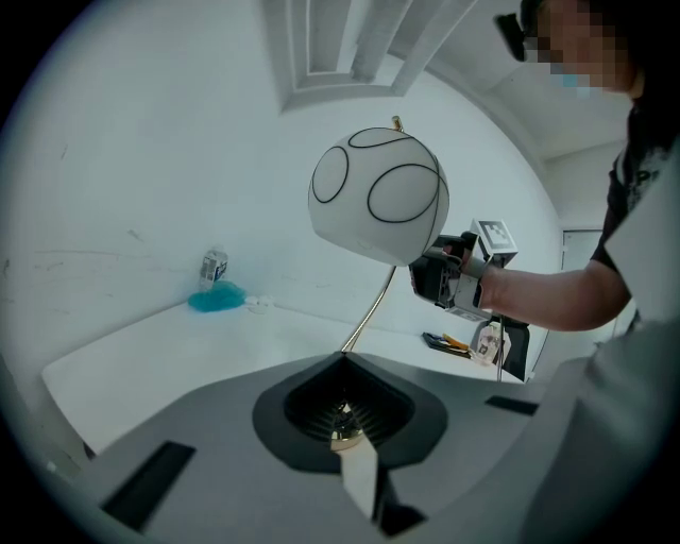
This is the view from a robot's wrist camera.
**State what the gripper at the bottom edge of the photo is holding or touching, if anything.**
It appears to be at the lower end of a thin, curved gold-coloured rod.

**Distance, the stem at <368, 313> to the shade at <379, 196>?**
Approximately 24.2 inches.

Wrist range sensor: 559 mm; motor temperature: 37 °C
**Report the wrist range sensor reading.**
559 mm

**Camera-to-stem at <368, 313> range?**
Approximately 26.1 inches.

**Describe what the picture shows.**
A fisheye view of a white room where a person wearing a device on one hand is by a white lampshade with black loops, with a curved gold rod below it and a white table against the wall.

